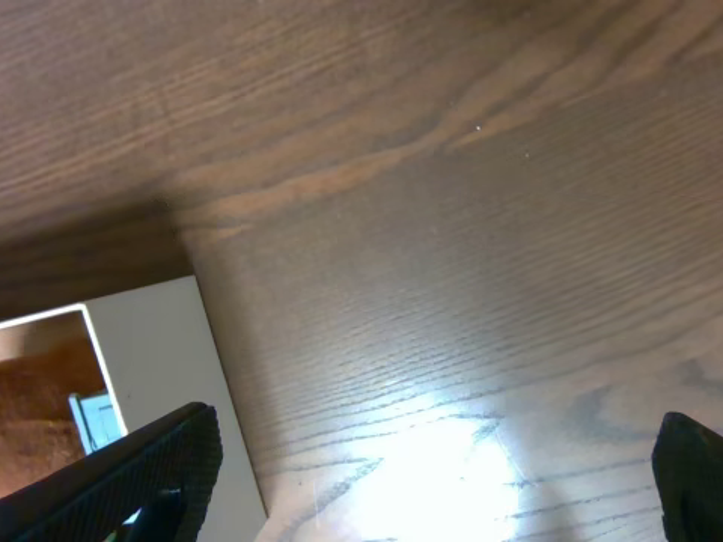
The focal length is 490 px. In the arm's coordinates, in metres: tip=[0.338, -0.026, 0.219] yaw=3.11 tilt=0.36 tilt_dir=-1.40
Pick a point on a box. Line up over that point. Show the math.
Box: at (143, 324)
Where the gripper would land: (457, 295)
Error right in the image: about -0.187 m
Error up in the image: about -0.014 m
Image right, in the arm's axes = (cos(yaw), sin(yaw)) = (cos(3.11), sin(3.11)) = (-1.000, 0.032)
Image up, in the arm's axes = (-sin(yaw), cos(yaw)) = (-0.032, -1.000)
Move = error right * image right + error up * image up = -0.187 * (-1.000, 0.032) + (-0.014) * (-0.032, -1.000) = (0.187, 0.008) m
New position = tip + move = (0.338, -0.026) + (0.187, 0.008) = (0.525, -0.018) m
Distance to move = sqrt(0.187^2 + 0.008^2) = 0.187 m
Lined up before moving (within 0.02 m)? 0.187 >= 0.02, so no
